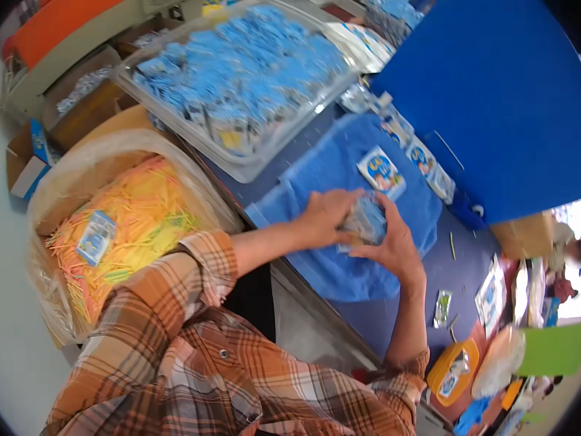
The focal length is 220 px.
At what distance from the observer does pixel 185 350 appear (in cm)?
18.7

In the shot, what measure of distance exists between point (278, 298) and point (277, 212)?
26.12 inches

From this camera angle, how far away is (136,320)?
0.15m

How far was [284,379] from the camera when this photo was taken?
0.757 ft

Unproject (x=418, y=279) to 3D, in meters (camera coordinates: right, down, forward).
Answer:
(0.203, 0.097, 0.304)

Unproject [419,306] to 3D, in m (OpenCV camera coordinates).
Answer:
(0.209, 0.142, 0.298)

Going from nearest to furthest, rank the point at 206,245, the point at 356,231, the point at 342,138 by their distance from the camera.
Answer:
the point at 206,245
the point at 356,231
the point at 342,138

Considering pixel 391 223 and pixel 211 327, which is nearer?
pixel 211 327

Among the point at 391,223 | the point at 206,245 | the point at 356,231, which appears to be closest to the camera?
the point at 206,245

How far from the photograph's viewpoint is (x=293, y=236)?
1.032ft

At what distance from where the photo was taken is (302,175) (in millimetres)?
425

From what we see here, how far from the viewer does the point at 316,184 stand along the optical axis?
0.43 meters

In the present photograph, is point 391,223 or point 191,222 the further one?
point 191,222

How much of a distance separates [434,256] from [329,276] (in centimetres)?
32.8

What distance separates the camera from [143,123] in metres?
0.32

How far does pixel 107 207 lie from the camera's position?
0.35 metres

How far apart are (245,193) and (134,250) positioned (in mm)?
254

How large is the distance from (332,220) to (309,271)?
0.11 meters

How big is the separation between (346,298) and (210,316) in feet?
0.80

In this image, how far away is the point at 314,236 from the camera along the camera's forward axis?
33.6 centimetres

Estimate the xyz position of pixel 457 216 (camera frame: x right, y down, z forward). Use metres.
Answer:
(0.493, -0.005, 0.523)

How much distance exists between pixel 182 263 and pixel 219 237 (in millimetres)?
59
